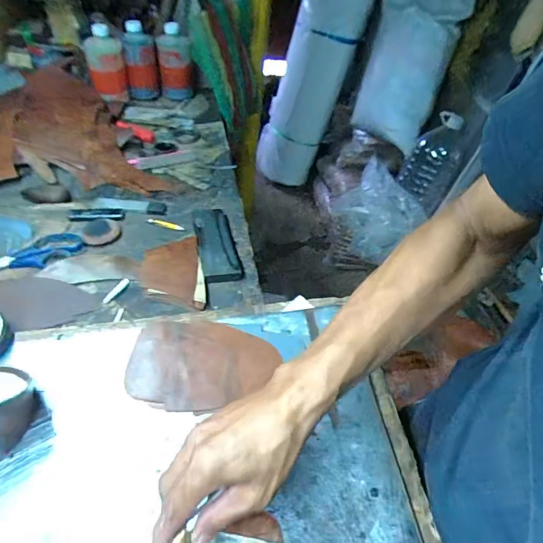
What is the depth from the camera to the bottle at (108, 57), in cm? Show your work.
Edge pixels: (98, 22), (111, 101)
Physical size across the view ≈ 16.7 cm
Apparent size = √((111 - 98)² + (101 - 22)²) = 80 px
Focal length ≈ 410 px
Distance = focal length · physical size / apparent size = 410 · 16.7 / 80 = 85.6 cm
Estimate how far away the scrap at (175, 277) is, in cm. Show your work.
Edge pixels: (192, 235), (192, 307)
Physical size across the view ≈ 9.7 cm
Apparent size = 307 - 235 = 72 px
Distance = focal length · physical size / apparent size = 410 · 9.7 / 72 = 55.2 cm
